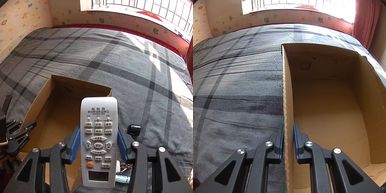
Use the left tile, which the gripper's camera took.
How far does the camera sit from the point at x=85, y=124?
A) 39 millimetres
B) 106 millimetres
C) 65 millimetres
D) 174 millimetres
-> B
camera to the point at x=132, y=63 distance pls
A) 254 millimetres
B) 463 millimetres
-> B
Please report the distance between the lens and the pale tube at pixel x=122, y=178.
A) 291 millimetres
B) 455 millimetres
C) 118 millimetres
D) 186 millimetres
-> D
Give me the depth of the point at x=61, y=131.
A) 1145 millimetres
B) 577 millimetres
C) 291 millimetres
-> C
Camera distance of the point at x=31, y=138?
A) 83 millimetres
B) 237 millimetres
C) 140 millimetres
-> B
